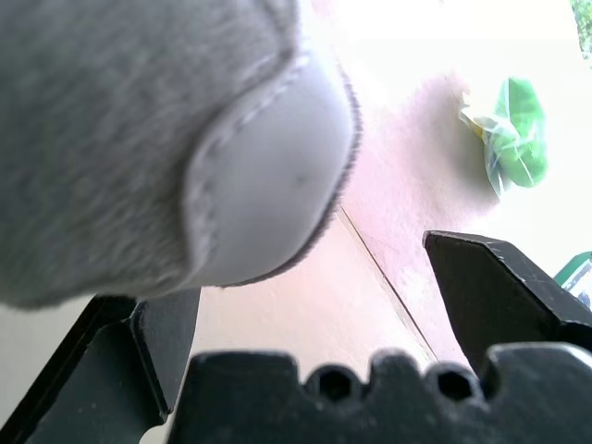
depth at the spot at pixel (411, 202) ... 11 in
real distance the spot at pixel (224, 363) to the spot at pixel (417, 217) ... 10 in
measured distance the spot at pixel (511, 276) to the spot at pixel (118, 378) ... 3 in
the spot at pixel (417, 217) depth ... 11 in
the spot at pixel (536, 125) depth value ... 12 in
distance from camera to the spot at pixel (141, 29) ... 2 in
